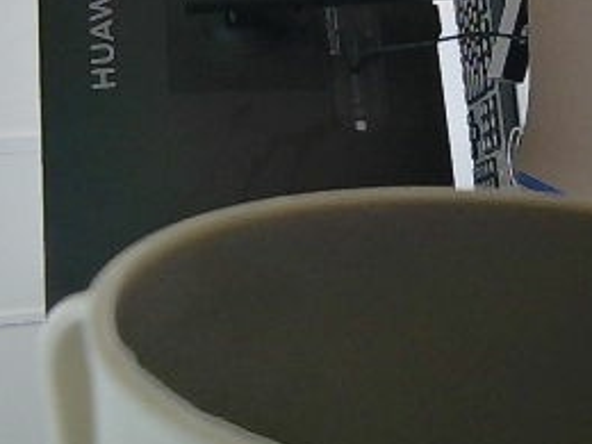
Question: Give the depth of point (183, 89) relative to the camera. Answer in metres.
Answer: 0.822 m

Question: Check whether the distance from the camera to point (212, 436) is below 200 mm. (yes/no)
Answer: Yes

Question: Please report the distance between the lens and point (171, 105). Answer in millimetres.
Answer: 819 mm

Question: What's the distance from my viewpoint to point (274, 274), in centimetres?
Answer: 14.7 cm

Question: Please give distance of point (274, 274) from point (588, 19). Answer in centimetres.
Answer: 50.3 cm

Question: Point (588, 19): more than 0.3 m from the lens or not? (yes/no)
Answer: Yes

